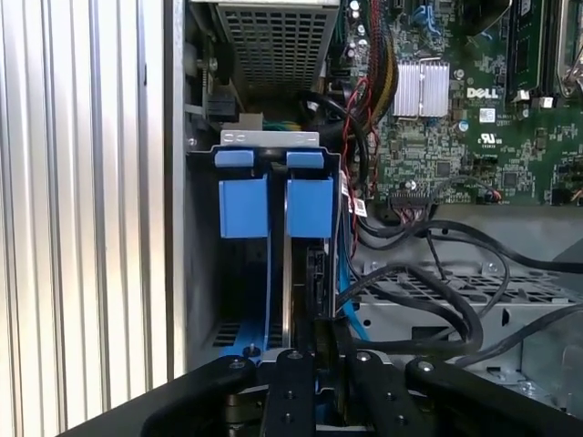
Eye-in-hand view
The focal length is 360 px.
Depth to the bright blue plastic carrier located at (310, 208), please. (in inches) Return JSON.
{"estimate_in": 6}

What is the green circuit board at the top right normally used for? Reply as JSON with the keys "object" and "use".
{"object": "green circuit board", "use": "connecting a computer's electronic parts so they can work together"}

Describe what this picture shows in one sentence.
A black gripper reaches into an open computer case that holds blue plastic parts, a green circuit board, a metal vented box and many cables.

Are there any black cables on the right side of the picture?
Yes, several black cables run across the right side.

